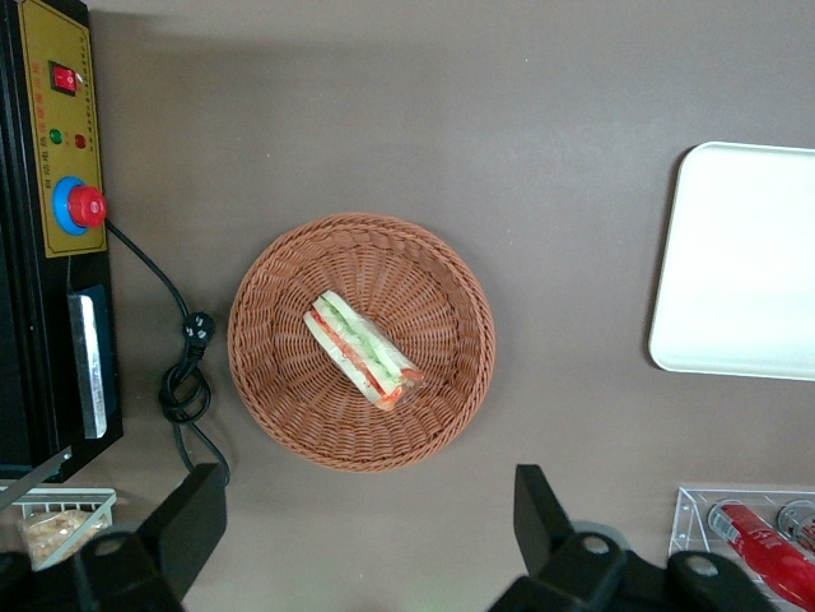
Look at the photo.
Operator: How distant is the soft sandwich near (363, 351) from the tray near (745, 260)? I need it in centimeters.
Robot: 45.6
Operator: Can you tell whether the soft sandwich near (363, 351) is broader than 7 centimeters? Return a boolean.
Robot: false
